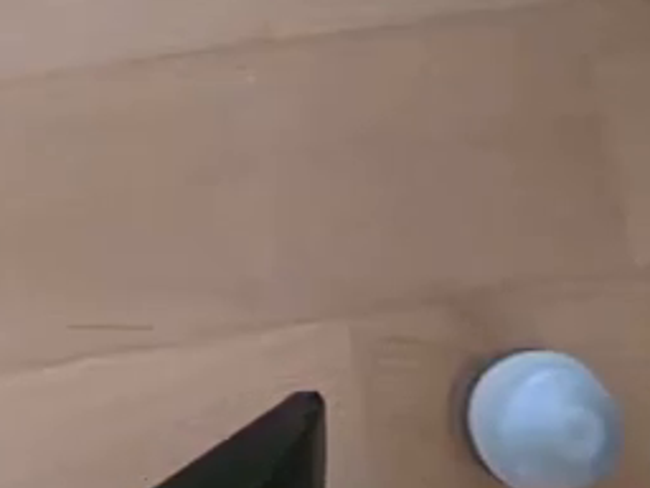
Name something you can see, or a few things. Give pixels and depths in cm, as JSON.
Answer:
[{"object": "pale-capped food coloring bottle", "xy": [544, 423], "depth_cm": 9.8}]

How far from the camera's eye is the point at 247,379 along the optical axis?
140 millimetres

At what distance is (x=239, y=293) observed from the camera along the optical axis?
5.62 inches

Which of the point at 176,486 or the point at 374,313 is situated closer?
the point at 176,486

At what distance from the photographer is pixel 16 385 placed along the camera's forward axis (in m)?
0.14

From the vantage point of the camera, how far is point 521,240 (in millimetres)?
140

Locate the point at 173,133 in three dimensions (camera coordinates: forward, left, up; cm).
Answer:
(14.8, 2.6, 1.9)

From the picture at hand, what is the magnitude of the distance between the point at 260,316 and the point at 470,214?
0.131ft

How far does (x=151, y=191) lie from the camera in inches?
5.78

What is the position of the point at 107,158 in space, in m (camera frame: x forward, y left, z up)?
(0.148, 0.037, 0.014)

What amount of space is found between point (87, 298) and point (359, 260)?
4.6 centimetres

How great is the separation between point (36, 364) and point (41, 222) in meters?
0.02

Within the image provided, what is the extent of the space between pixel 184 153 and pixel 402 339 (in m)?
0.05

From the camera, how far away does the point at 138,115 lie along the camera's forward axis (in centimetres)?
14.9

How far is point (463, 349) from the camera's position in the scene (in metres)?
0.14

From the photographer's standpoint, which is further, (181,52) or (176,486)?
(181,52)

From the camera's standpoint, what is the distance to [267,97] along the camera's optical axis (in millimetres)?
148
